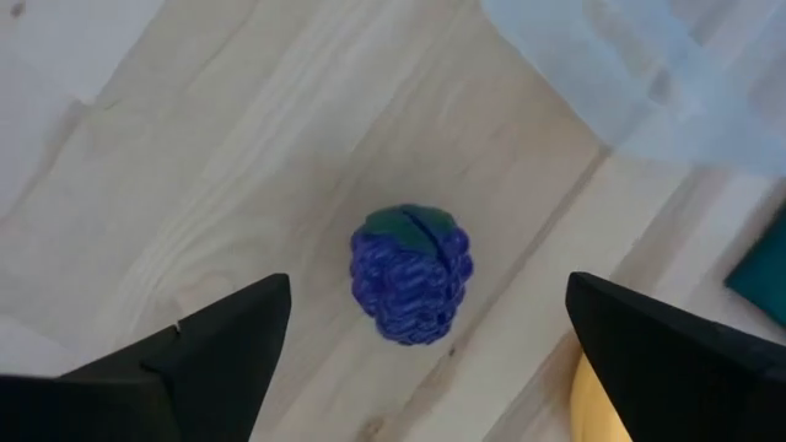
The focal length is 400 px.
fingertip distance (the grapes at (409, 273)) - 34 mm.
